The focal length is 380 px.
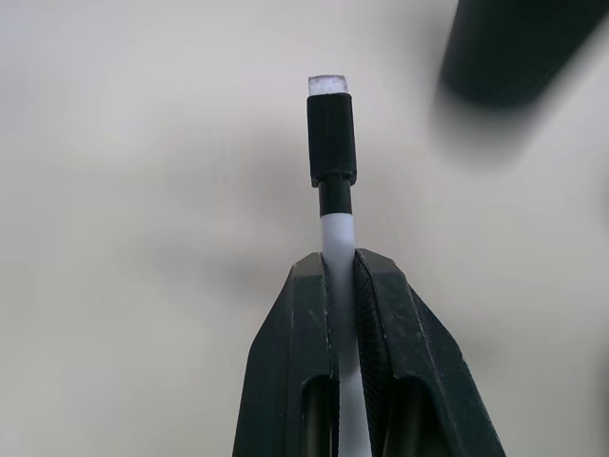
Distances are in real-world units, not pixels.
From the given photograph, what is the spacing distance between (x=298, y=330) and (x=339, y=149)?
5.5 cm

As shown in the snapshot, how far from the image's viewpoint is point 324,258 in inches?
3.76

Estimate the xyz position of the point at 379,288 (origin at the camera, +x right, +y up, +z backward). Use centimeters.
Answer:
(1.4, -1.1, -7.3)

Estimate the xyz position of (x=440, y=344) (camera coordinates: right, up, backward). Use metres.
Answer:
(0.023, -0.019, -0.064)

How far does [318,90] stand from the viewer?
0.355 feet

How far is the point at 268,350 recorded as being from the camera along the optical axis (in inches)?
2.55

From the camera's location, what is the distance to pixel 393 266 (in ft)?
0.264

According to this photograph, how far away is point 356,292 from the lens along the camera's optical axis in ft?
0.291

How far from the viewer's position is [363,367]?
76 millimetres

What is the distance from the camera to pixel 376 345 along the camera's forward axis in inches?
2.59

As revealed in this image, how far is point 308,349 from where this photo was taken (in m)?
0.062

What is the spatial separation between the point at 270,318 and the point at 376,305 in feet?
0.065

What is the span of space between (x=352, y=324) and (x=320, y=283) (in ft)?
0.063

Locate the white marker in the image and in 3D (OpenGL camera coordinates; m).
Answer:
[335, 214], at (0.008, 0.004, -0.098)
